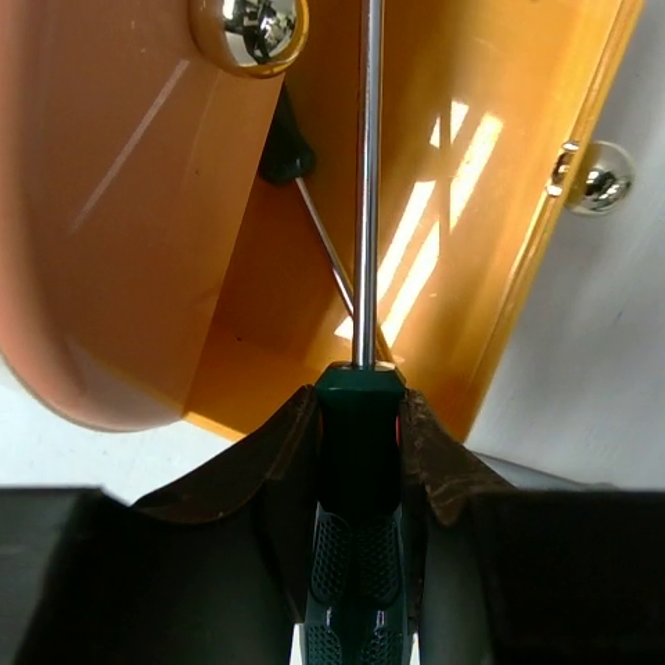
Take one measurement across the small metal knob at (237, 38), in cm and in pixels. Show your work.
Physical span ≈ 2.1 cm
Edge pixels: (196, 38), (305, 38)
Span in pixels = 305 - 196 = 109 px
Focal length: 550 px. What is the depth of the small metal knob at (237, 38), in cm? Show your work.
Distance = focal length × physical span / span in pixels = 550 × 2.1 / 109 = 10.6 cm
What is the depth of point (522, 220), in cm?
20.2
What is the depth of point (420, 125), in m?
0.205
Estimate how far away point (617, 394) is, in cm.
30.5
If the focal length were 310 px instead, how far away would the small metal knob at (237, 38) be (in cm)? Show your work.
Distance = focal length × physical span / span in pixels = 310 × 2.1 / 109 = 6.0 cm
